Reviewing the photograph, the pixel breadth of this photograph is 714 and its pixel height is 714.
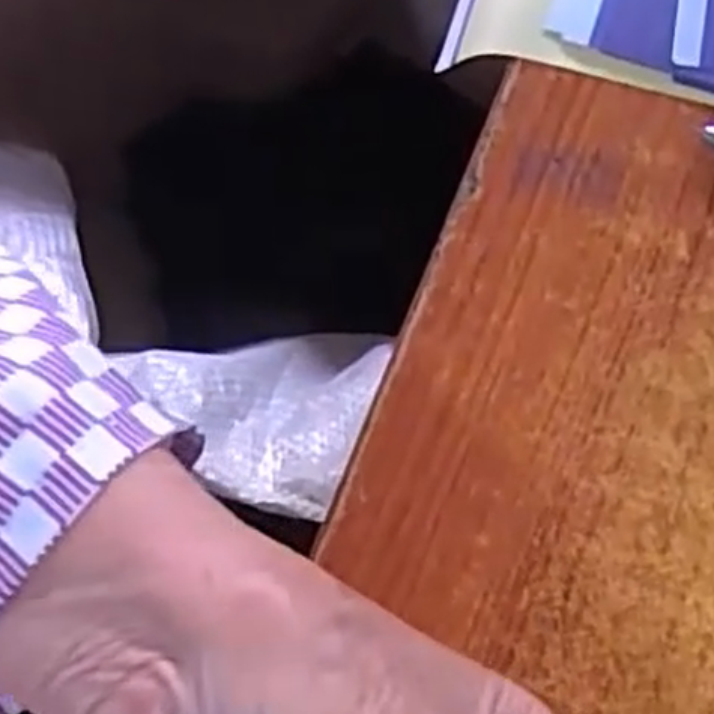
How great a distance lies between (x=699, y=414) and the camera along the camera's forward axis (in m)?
0.278

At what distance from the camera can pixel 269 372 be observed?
0.456 m

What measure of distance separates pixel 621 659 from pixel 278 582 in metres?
0.110

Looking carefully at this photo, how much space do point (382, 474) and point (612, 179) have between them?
10.9 cm

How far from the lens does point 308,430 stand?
406mm

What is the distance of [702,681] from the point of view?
0.262m

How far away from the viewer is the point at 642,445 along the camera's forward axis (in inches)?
10.98

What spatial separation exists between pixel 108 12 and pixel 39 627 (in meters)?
0.485

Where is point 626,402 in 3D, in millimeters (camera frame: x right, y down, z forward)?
(76, 13, 282)

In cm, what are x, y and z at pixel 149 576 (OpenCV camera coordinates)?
(-4.0, 4.4, 21.3)

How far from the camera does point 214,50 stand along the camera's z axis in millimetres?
684

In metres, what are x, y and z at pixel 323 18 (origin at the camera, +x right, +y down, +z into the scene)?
(-0.017, -0.207, 0.652)

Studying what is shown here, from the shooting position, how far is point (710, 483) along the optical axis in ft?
0.898

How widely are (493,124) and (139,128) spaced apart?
483 millimetres

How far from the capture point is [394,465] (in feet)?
0.940

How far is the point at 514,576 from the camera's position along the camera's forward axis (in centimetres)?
27.6

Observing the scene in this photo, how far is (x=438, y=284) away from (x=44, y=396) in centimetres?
11.5
